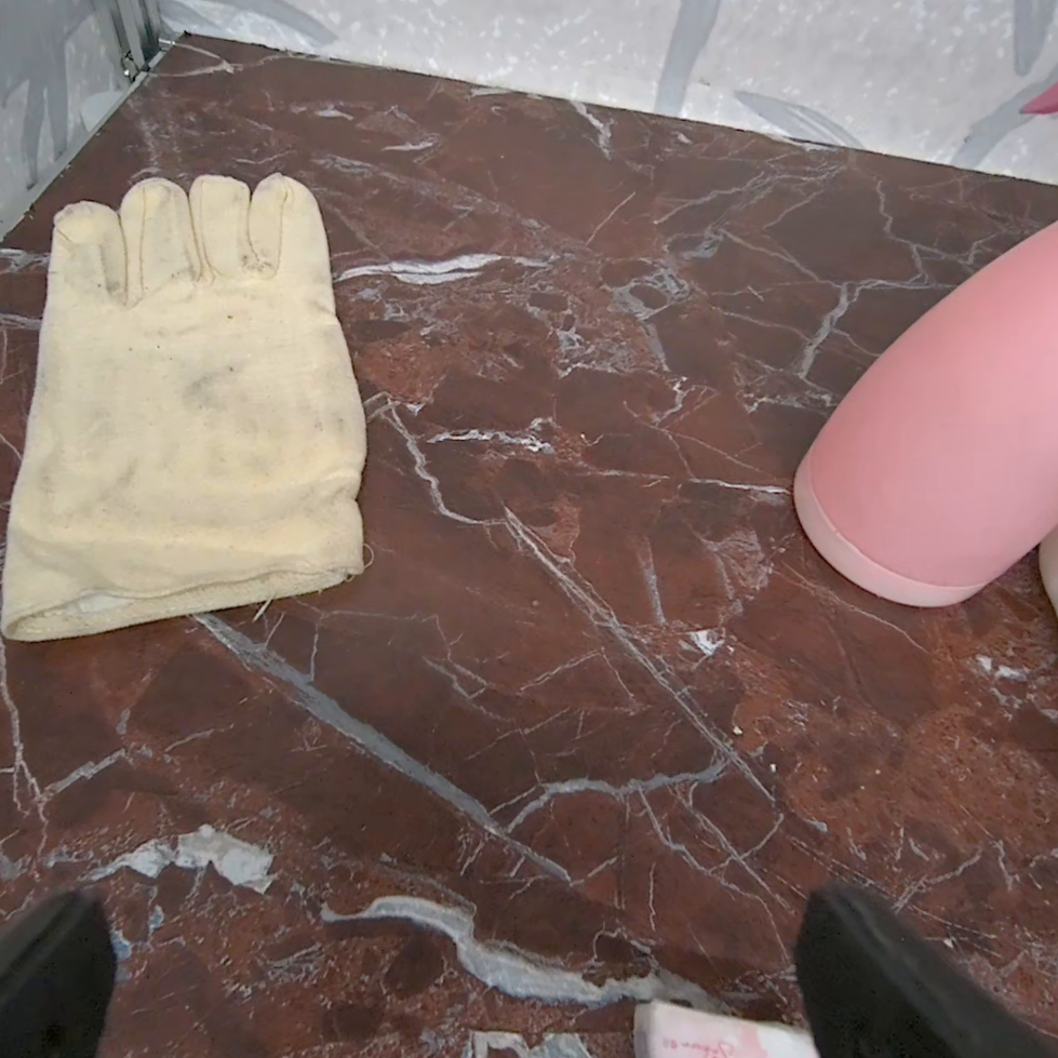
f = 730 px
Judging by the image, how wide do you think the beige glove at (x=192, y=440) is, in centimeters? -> around 14.1 cm
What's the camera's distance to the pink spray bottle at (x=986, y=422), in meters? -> around 0.230 m
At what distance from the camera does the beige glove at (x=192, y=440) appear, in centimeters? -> around 30.6 cm
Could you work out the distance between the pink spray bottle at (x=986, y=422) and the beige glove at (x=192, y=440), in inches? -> around 11.4 in
